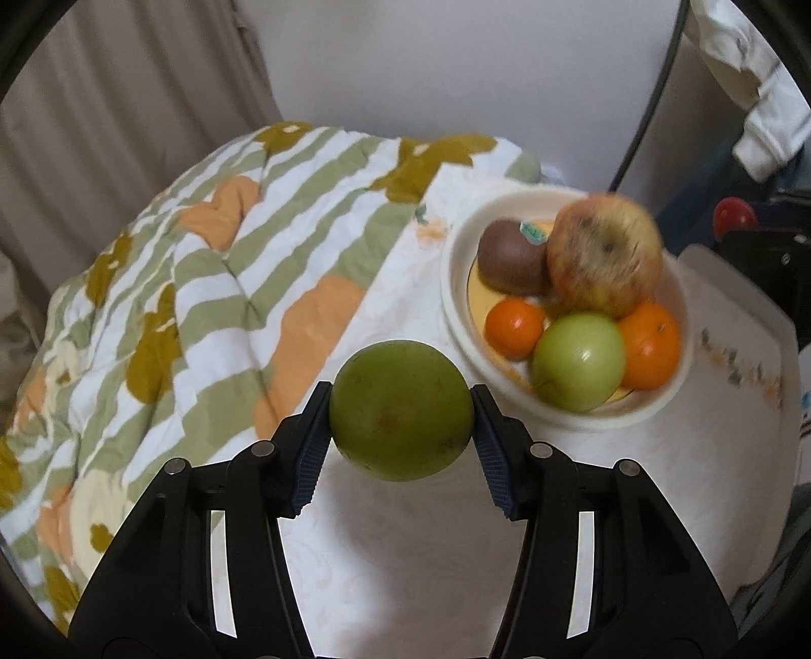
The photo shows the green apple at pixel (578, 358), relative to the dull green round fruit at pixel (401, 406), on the right.
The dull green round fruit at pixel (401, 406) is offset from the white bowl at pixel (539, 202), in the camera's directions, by 117 mm to the left, 121 mm down and 150 mm back.
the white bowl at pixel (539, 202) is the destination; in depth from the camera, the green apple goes farther
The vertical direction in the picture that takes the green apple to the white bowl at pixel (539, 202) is up.
